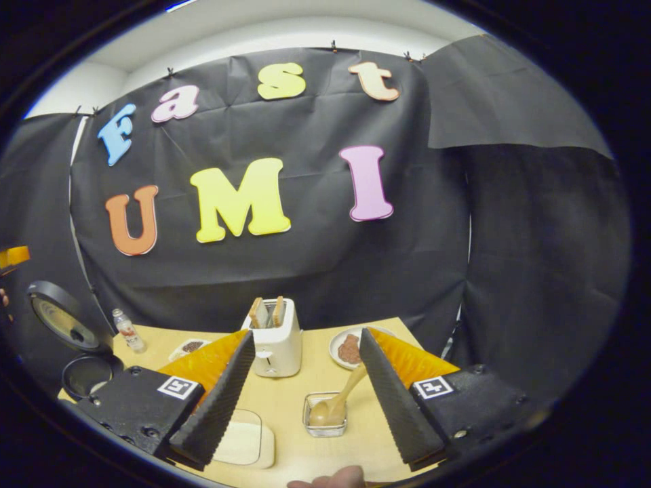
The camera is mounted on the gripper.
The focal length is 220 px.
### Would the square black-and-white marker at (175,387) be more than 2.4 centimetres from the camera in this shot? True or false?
true

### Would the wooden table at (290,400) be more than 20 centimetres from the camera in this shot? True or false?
true

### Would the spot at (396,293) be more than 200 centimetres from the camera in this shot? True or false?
false

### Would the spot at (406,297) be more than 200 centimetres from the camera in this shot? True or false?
false

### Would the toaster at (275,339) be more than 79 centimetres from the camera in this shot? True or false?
false

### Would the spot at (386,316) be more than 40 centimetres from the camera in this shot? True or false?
true

